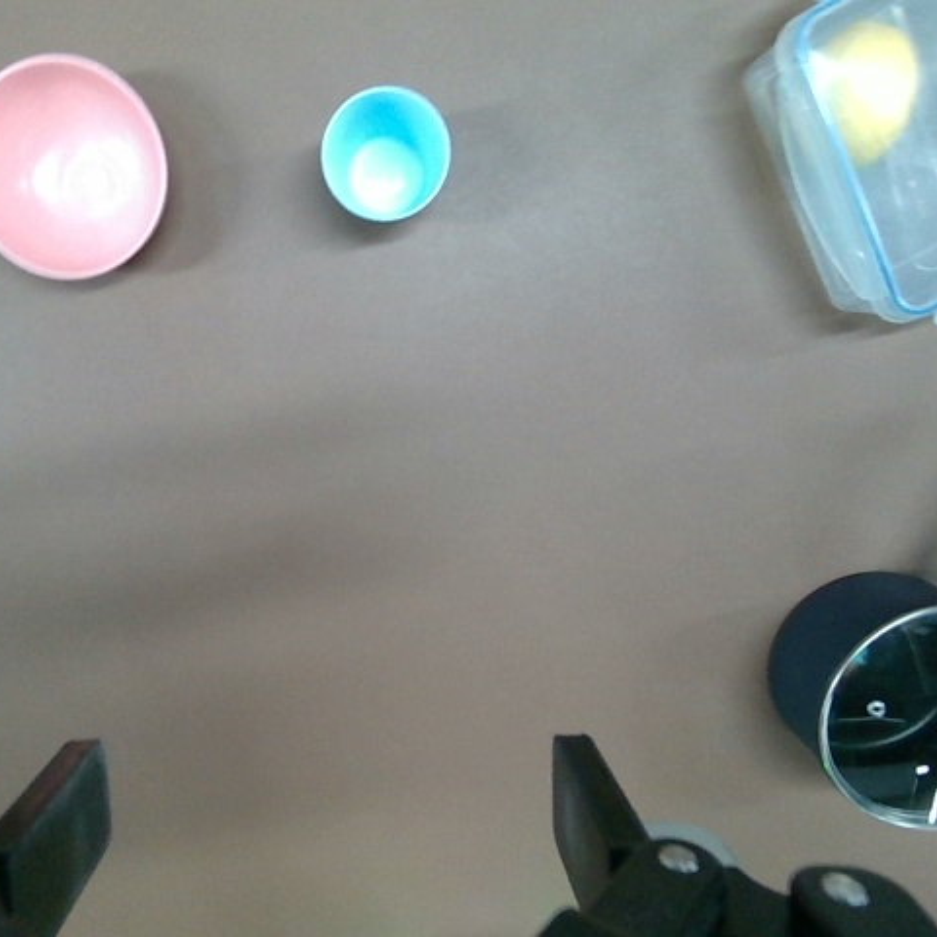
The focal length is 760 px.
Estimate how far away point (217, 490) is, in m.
0.580
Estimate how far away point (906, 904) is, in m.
0.094
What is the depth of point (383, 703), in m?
0.615
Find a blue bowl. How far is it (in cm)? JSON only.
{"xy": [385, 141], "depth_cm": 51.9}
